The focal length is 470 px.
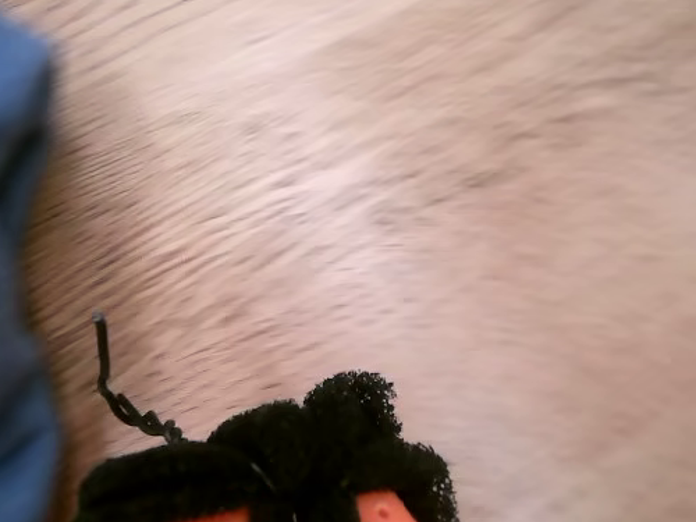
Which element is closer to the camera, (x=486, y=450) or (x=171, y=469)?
(x=171, y=469)

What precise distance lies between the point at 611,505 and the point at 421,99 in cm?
11.6

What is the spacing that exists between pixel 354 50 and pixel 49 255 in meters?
0.116

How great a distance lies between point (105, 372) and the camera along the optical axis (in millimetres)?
119

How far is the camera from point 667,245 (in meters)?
0.140

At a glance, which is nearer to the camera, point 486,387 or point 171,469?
point 171,469

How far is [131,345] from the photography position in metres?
0.121

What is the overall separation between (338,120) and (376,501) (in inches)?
4.18

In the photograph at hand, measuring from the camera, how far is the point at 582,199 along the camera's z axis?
143mm

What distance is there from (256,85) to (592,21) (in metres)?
0.111

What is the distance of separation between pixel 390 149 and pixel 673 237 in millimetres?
79

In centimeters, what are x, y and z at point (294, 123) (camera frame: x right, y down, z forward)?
(-1.7, -4.3, 14.6)

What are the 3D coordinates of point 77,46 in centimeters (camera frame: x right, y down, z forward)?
(-9.5, -7.6, 15.2)

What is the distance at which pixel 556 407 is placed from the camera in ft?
0.411

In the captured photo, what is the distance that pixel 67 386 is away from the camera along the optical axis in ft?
0.384

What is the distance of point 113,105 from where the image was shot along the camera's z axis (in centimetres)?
14.5

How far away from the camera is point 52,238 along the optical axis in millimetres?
129

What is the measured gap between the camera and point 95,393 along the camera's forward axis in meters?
0.117

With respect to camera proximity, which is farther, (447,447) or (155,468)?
(447,447)

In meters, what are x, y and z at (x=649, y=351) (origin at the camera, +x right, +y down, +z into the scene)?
(0.074, 0.022, 0.131)

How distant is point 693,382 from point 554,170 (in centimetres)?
6.3
